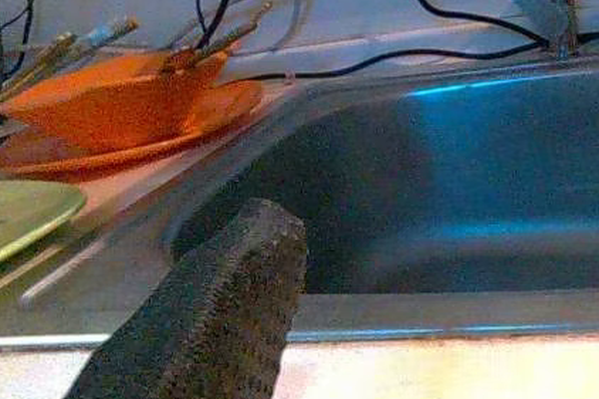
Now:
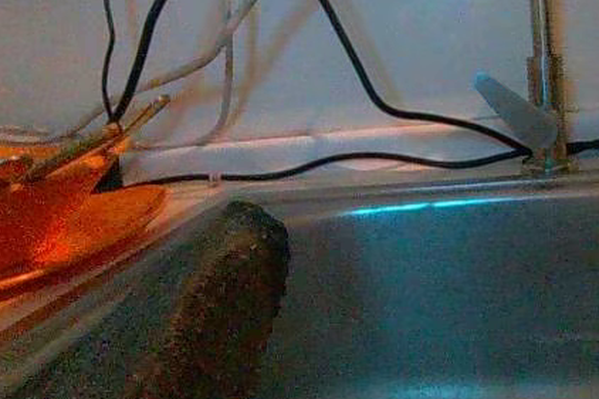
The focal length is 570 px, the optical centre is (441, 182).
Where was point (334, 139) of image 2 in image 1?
[385, 40]
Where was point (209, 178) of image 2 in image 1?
[286, 76]
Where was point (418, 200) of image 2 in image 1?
[457, 83]
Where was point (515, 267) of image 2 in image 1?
[535, 131]
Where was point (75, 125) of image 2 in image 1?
[173, 37]
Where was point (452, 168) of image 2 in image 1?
[485, 59]
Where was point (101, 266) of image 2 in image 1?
[227, 134]
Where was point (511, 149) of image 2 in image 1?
[533, 41]
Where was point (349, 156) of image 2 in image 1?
[400, 54]
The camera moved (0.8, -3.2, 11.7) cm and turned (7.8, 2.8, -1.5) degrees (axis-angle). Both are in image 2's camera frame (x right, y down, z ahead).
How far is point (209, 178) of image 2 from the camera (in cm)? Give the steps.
Match in image 1: (286, 76)
Lens distortion: small
With the camera's turn undone = (286, 76) rotated by (-7.8, -2.8, 1.5) degrees = (260, 149)
Parallax in x = 260 − 209 = 51 px
Pixels from centre = 260 − 441 = -181 px
Depth = (focal length × move right − pixels from centre × move ahead) ÷ parallax = (570 × 0.8 − (-181) × 11.7) ÷ 51 = (456 − (-2117.7)) ÷ 51 = 2573.7 ÷ 51 = 50.5 cm
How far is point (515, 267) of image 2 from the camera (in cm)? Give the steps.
Match in image 1: (535, 131)
Lens distortion: small
With the camera's turn undone = (535, 131) rotated by (-7.8, -2.8, 1.5) degrees = (507, 211)
Parallax in y = 211 − 267 = -56 px
Pixels from centre = 211 − 182 = 29 px
Depth = (focal length × move down − pixels from centre × move ahead) ÷ parallax = (570 × (-3.2) − 29 × 11.7) ÷ (-56) = (-1824 − 339.3) ÷ (-56) = -2163.3 ÷ (-56) = 38.6 cm
